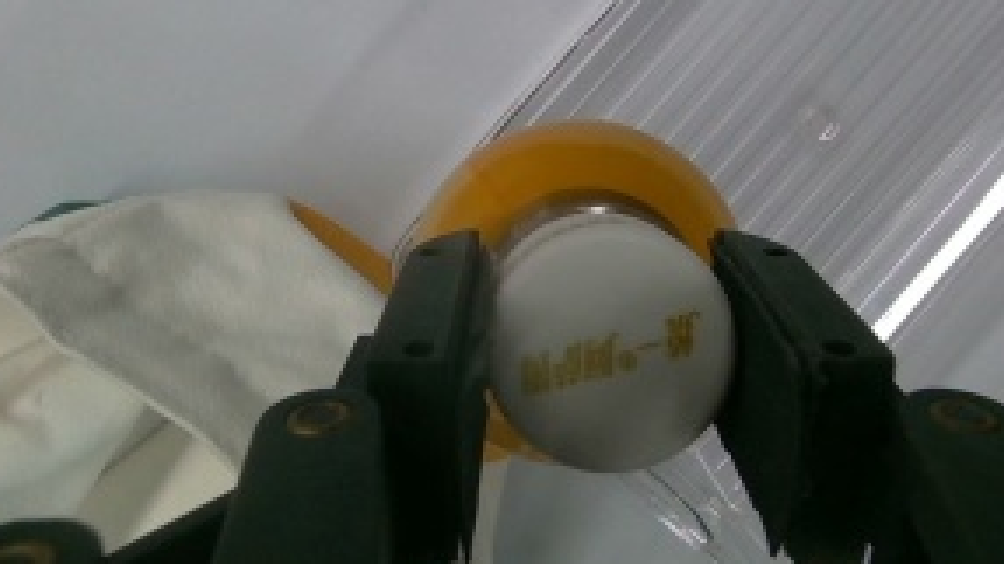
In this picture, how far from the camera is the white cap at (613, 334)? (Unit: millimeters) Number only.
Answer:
88
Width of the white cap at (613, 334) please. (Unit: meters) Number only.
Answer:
0.028
